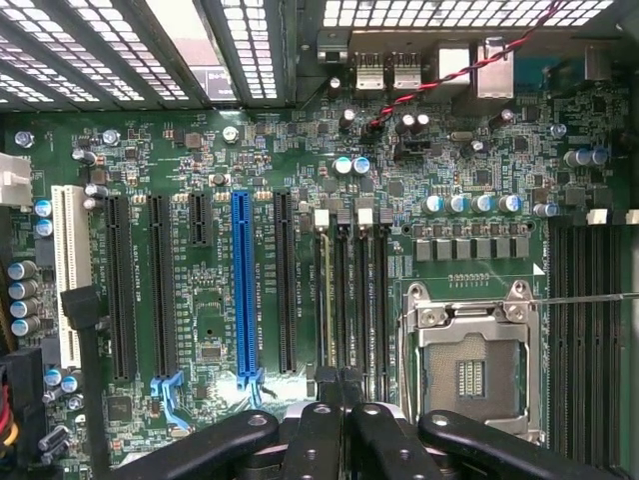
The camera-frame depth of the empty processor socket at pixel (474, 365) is 21cm.
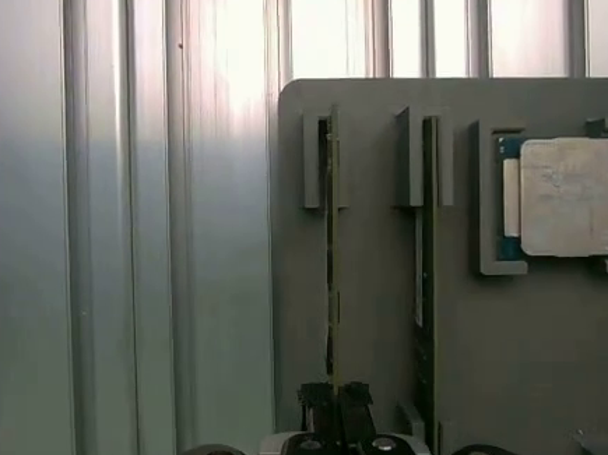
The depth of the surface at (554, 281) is 21cm.
